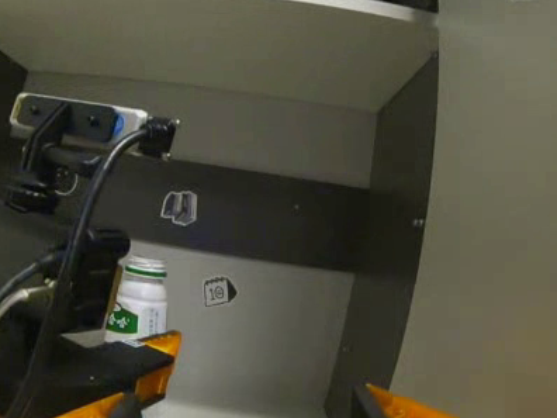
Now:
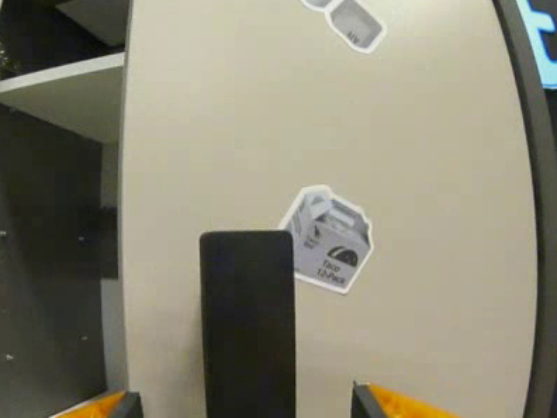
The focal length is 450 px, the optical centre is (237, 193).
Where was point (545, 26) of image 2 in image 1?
hidden
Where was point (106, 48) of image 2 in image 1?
out of view
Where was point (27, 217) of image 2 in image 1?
out of view
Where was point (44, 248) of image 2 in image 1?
out of view
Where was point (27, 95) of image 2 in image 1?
out of view
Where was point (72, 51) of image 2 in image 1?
out of view
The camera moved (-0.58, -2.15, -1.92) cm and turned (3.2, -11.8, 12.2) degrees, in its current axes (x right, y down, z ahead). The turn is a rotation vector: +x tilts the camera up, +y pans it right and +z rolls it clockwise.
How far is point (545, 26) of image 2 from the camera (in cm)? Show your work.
Match in image 1: hidden, so can't triangulate
Estimated depth ≈ 80.3 cm
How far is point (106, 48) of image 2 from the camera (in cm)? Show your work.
Match in image 1: out of view, so can't triangulate
Estimated depth ≈ 66.0 cm
